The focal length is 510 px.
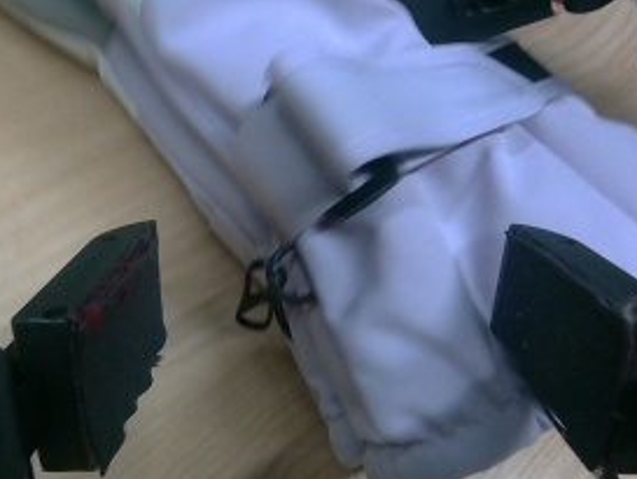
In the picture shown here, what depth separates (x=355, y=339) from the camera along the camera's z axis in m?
0.091

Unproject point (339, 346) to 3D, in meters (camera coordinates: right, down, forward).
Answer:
(0.004, 0.019, 0.092)

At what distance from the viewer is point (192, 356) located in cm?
12.6

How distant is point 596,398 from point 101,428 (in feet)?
0.226

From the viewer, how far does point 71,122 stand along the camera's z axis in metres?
0.157

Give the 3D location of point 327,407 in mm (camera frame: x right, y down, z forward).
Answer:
(2, 32, 98)

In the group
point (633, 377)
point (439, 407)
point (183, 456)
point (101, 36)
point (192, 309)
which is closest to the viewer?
point (633, 377)

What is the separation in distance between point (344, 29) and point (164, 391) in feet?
0.317

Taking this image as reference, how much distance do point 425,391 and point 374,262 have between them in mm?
24

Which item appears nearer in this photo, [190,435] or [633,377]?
[633,377]

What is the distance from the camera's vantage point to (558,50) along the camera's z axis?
0.873 feet

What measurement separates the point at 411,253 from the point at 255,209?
0.132 feet

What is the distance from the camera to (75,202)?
0.465 feet

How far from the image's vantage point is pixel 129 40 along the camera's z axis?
0.476 feet

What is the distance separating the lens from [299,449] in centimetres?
12.1

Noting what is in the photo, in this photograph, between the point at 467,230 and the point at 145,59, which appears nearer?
the point at 467,230

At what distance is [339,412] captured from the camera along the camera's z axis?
9.6 centimetres

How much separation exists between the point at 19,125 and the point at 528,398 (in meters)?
0.157

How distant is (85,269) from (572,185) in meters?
0.104

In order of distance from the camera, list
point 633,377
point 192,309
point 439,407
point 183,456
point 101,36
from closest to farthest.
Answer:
point 633,377
point 439,407
point 183,456
point 192,309
point 101,36

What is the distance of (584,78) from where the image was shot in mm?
257

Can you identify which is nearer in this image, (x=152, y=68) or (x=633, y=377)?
(x=633, y=377)

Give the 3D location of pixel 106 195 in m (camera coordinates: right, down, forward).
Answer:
(-0.063, -0.013, 0.146)
